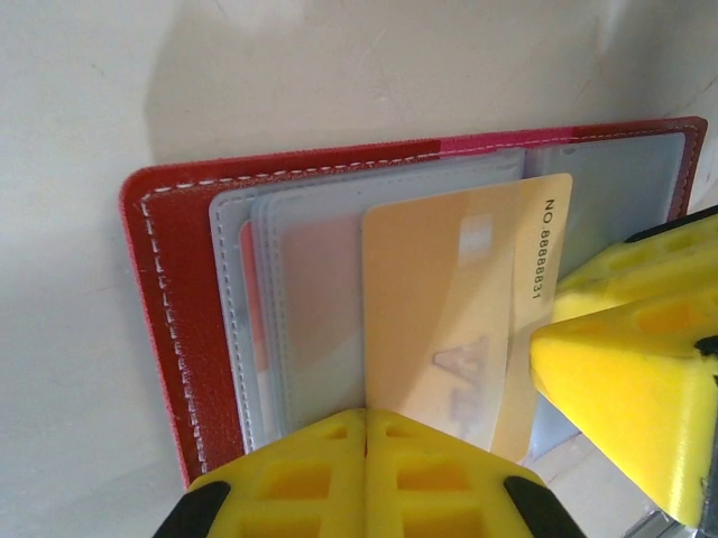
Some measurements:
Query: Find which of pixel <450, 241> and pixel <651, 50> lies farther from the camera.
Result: Pixel <651, 50> lies farther out.
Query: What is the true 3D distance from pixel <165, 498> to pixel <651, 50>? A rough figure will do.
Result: Estimated: 16 cm.
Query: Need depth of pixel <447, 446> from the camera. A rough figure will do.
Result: Approximately 7 cm.
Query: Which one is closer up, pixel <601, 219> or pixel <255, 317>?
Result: Pixel <255, 317> is in front.
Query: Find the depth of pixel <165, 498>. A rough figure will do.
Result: Approximately 9 cm.
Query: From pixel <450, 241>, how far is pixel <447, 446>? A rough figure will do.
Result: I get 4 cm.
